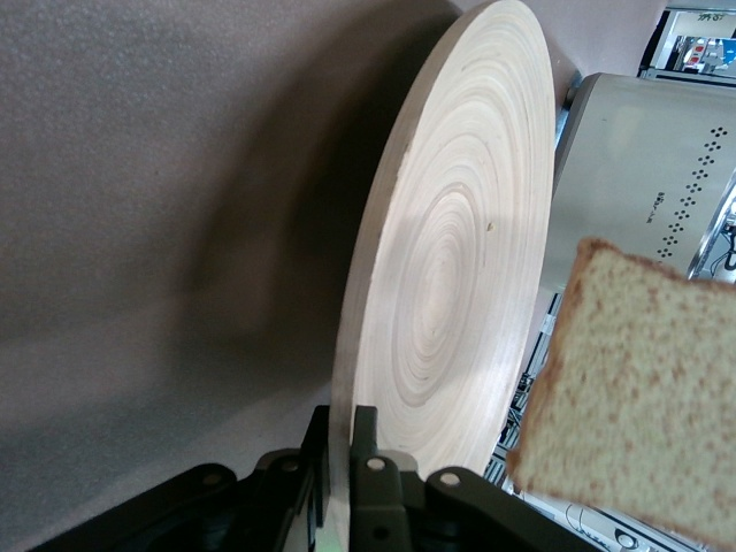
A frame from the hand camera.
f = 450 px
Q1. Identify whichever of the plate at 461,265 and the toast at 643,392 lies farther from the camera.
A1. The plate

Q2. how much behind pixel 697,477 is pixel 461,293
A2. 10.7 cm

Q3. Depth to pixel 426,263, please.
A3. 24.5 cm

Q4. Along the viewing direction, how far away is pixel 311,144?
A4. 15.7 cm

